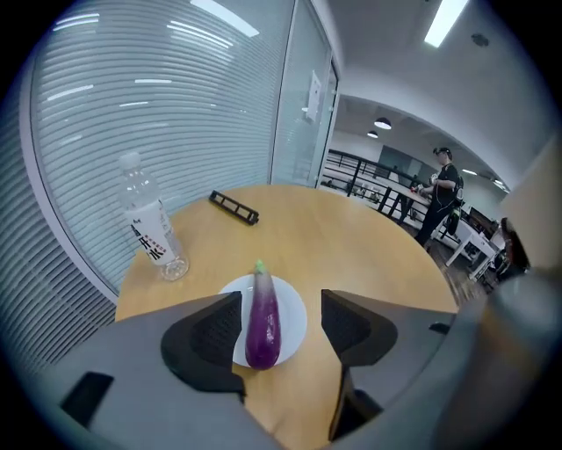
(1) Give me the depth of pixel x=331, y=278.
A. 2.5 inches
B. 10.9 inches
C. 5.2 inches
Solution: B
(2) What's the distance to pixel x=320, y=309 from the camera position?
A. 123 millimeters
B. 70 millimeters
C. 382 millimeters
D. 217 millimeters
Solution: D
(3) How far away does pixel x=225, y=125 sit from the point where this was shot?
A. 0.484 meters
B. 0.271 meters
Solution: A
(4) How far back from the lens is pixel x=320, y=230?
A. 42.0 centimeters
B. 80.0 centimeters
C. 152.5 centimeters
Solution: A
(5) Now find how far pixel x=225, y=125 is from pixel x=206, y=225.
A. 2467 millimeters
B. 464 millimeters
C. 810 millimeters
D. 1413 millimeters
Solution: B
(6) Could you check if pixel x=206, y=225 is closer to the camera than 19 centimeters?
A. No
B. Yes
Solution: A
